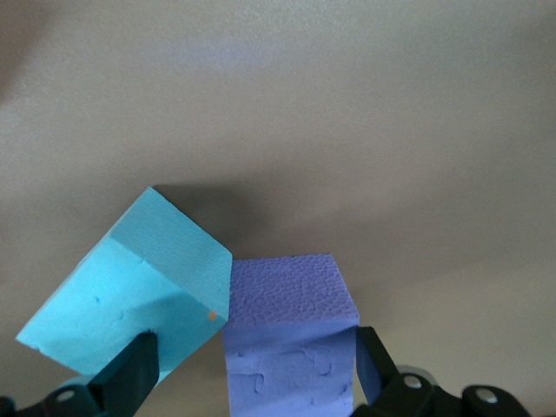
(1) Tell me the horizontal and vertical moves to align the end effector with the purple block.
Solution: Right 0.017 meters and up 0.015 meters
